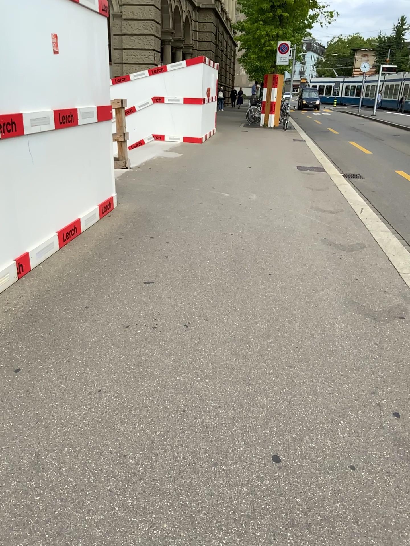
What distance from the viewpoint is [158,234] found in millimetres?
4398

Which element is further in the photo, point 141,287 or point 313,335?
point 141,287

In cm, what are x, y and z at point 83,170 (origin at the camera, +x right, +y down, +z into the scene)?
(-117, -96, 435)

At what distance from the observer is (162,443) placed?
1859 millimetres

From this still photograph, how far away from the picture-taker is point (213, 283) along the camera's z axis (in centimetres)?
338

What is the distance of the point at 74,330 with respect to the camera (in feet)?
8.66

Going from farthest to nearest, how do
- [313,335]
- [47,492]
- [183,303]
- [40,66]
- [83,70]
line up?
[83,70] → [40,66] → [183,303] → [313,335] → [47,492]

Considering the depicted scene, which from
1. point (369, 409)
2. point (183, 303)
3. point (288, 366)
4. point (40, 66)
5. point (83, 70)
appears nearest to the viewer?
point (369, 409)

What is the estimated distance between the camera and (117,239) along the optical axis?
13.8 feet

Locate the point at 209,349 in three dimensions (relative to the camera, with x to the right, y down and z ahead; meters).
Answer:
(0.02, 0.44, 2.55)

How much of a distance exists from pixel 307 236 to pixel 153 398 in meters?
2.92

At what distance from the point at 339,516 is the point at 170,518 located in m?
0.59

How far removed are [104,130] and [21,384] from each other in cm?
339

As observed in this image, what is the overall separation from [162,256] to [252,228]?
4.19ft

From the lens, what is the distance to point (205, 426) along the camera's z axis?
77.6 inches

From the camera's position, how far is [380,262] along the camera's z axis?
4.05 metres

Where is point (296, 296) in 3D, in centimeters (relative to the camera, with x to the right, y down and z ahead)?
(65, 18, 326)

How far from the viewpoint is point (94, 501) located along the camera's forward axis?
159 centimetres

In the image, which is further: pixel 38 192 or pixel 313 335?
pixel 38 192

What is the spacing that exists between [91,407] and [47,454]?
11.9 inches

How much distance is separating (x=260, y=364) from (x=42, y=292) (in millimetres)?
1586

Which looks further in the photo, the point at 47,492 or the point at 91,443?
the point at 91,443

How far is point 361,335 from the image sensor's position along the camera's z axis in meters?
2.81
